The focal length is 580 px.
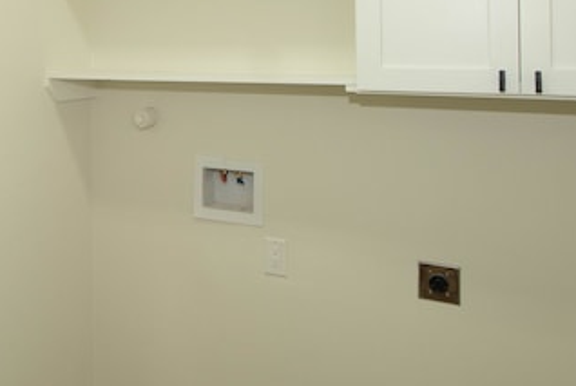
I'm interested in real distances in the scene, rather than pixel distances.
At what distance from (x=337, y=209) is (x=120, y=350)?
1.11m

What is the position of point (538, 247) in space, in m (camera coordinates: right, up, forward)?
(0.70, -0.15, 1.79)

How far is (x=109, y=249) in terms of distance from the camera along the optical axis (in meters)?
2.29

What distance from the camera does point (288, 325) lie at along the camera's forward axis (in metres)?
2.08

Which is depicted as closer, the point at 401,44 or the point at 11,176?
the point at 401,44

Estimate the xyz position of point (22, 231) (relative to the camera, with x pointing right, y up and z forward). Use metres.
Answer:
(-0.93, -0.13, 1.90)

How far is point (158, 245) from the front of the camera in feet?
7.26

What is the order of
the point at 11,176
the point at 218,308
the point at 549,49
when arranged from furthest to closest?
1. the point at 218,308
2. the point at 11,176
3. the point at 549,49

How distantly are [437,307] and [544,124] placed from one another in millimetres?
623

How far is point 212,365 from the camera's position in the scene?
2.20 metres

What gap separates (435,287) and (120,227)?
119 centimetres

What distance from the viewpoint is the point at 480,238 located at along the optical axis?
184cm

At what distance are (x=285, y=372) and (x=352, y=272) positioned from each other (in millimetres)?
457

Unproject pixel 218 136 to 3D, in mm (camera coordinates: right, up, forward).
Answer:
(-260, 204, 2077)

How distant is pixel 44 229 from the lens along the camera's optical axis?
2.01m

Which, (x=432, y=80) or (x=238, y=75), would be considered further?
(x=238, y=75)

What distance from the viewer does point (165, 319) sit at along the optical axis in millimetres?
2249

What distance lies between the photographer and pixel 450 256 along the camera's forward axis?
6.14 ft

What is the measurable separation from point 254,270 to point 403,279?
51 cm

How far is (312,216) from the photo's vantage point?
6.59 feet

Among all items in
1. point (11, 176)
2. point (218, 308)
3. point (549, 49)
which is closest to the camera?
point (549, 49)

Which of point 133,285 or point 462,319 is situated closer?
point 462,319

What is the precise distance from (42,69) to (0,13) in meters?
0.26
